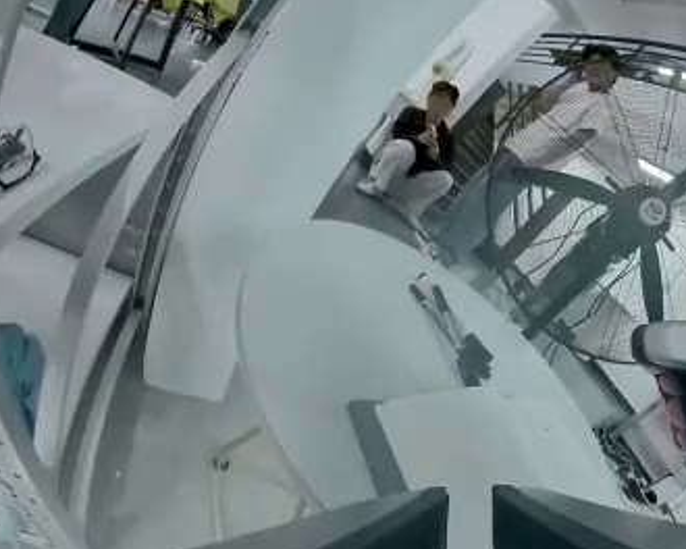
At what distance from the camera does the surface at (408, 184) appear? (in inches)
84.4 inches
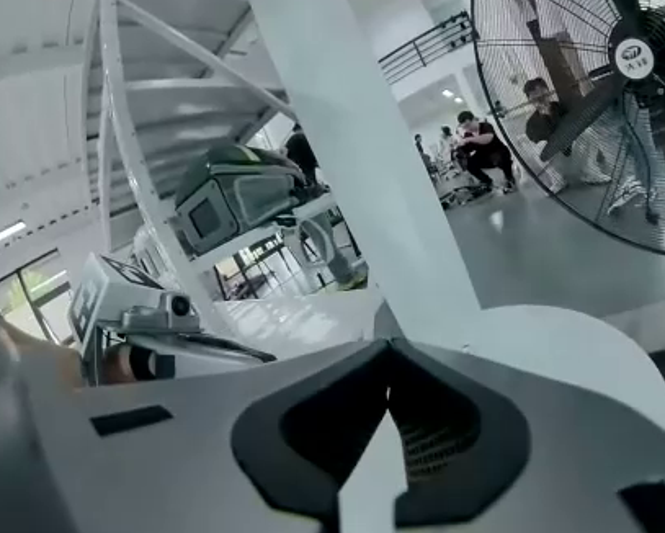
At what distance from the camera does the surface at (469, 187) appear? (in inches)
100.6 inches
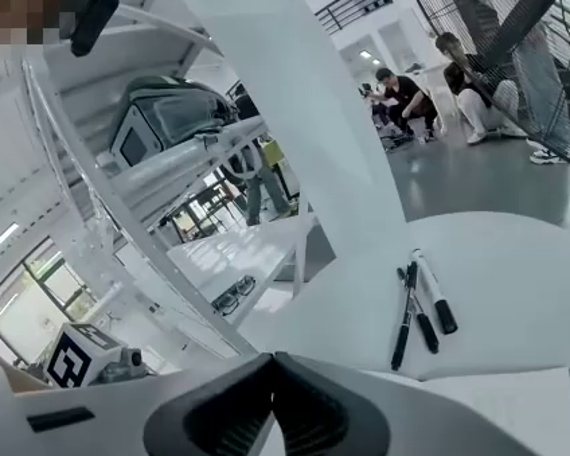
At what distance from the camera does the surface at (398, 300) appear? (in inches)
9.5 inches
